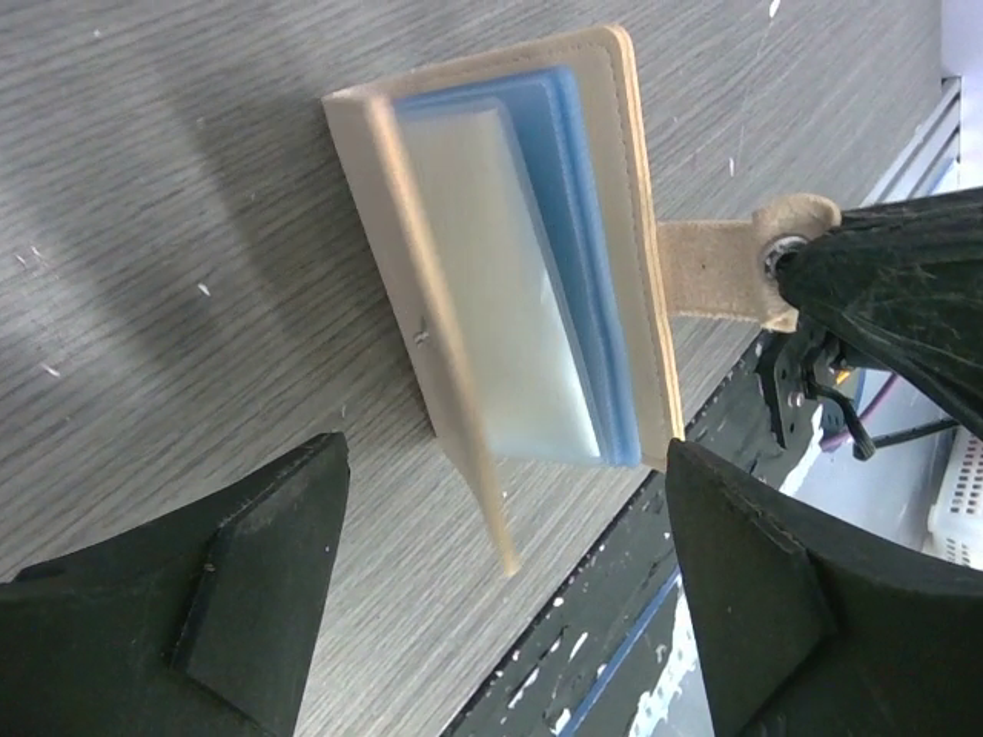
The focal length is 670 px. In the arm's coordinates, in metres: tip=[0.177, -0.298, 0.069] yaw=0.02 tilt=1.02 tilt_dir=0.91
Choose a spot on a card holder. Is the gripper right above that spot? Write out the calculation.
Card holder: pixel (532, 264)
Spot straight below the gripper: (362, 414)
Offset right in the picture ≈ 0.008 m
Offset up in the picture ≈ 0.042 m
Picture right, in the arm's axes = (cos(yaw), sin(yaw)) = (cos(0.02), sin(0.02)) = (1.000, 0.020)
Picture up, in the arm's axes = (-sin(yaw), cos(yaw)) = (-0.020, 1.000)
Move = offset right × picture right + offset up × picture up = 0.008 × (1.000, 0.020) + 0.042 × (-0.020, 1.000) = (0.007, 0.042) m
Goal = tip + move = (0.177, -0.298) + (0.007, 0.042) = (0.184, -0.256) m
Distance to move = √(0.007² + 0.042²) = 0.043 m
Lined up (within 0.02 m)? 0.043 ≥ 0.02, so no
